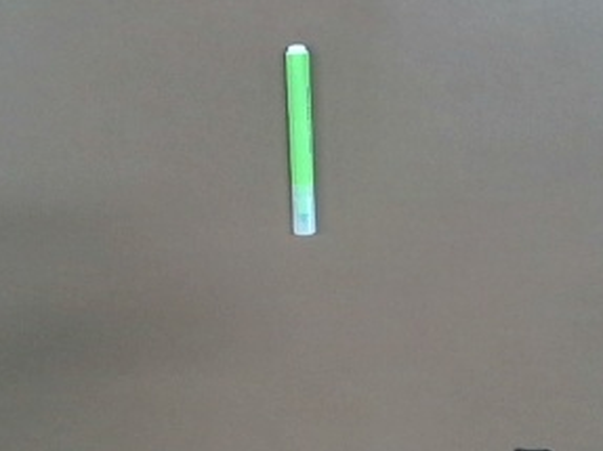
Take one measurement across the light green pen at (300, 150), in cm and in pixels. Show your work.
Real span ≈ 13.3 cm
Edge pixels: (297, 44), (304, 233)
Apparent span = √((304 − 297)² + (233 − 44)²) = 189 px
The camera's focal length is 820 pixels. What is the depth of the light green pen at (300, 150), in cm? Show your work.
Depth = focal length × real span ÷ apparent span = 820 × 13.3 ÷ 189 = 57.7 cm
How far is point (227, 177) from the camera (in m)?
0.575
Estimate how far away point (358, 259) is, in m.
0.586
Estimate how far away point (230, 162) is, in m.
0.574
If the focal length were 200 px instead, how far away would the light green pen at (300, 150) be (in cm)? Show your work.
Depth = focal length × real span ÷ apparent span = 200 × 13.3 ÷ 189 = 14.1 cm
